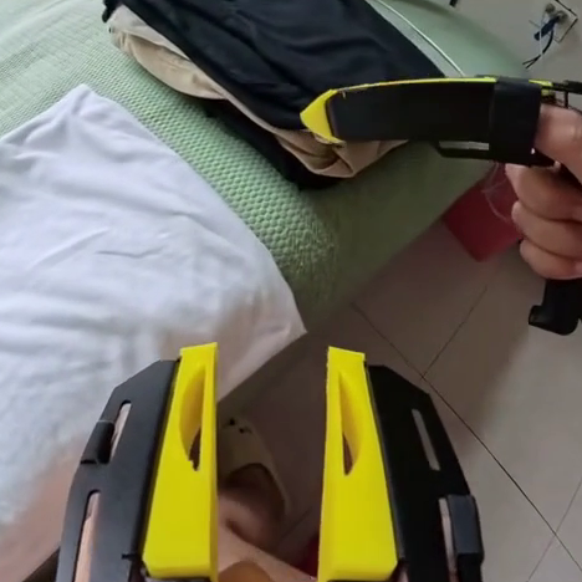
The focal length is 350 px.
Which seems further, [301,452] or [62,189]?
[301,452]

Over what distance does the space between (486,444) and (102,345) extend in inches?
35.70

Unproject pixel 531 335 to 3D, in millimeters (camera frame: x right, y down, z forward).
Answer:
(747, 100, 936)

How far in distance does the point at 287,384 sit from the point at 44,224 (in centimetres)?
58.3

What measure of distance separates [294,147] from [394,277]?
2.244 ft

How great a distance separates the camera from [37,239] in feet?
0.883

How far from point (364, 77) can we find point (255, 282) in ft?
0.655

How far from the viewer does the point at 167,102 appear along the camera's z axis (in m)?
0.354

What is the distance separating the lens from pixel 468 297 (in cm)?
93.4

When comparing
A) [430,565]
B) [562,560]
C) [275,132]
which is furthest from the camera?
[562,560]

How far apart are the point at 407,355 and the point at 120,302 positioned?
2.351 ft

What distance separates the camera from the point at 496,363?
866mm

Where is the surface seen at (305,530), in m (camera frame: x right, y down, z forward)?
(0.035, 0.496, 0.616)

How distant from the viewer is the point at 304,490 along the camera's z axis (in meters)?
0.653

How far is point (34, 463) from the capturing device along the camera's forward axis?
20.0 centimetres

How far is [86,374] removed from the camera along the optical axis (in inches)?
9.18

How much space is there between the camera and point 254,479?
0.544 meters

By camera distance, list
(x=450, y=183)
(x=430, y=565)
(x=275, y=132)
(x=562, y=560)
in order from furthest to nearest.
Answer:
1. (x=562, y=560)
2. (x=450, y=183)
3. (x=275, y=132)
4. (x=430, y=565)

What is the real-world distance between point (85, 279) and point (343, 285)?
9.66 inches

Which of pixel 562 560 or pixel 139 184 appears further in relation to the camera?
pixel 562 560

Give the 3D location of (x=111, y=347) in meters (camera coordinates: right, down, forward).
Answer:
(-0.139, 0.039, 0.247)

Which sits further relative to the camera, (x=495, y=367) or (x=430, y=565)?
(x=495, y=367)

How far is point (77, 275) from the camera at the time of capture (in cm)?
25.9
